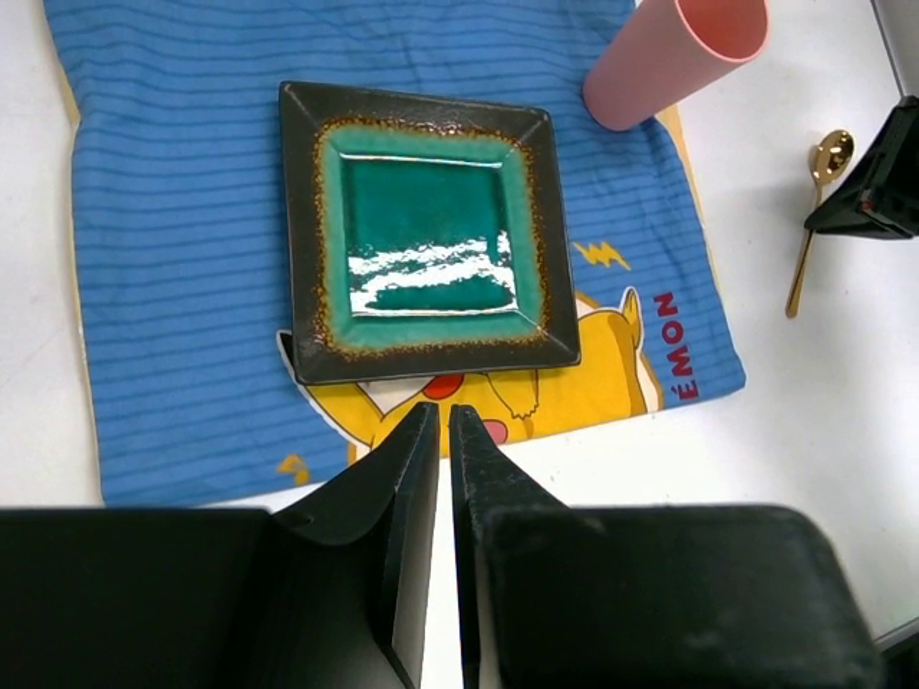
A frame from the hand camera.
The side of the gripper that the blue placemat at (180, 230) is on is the left.
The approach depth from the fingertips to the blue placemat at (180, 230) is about twenty centimetres.
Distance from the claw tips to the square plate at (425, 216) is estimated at twenty-nine centimetres.
